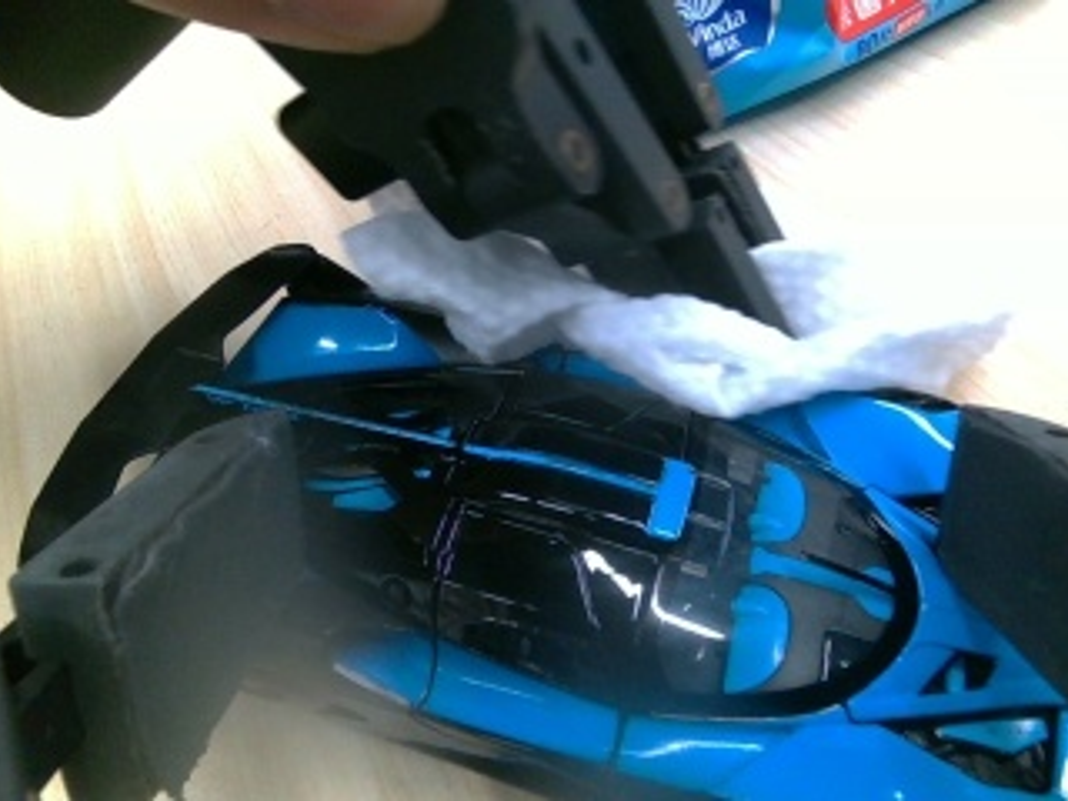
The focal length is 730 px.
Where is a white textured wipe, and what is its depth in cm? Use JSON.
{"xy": [879, 342], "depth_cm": 10.8}
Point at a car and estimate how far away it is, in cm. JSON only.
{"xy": [629, 599], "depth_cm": 8.8}
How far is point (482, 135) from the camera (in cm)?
8.3
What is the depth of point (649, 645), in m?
0.087
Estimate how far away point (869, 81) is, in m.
0.208
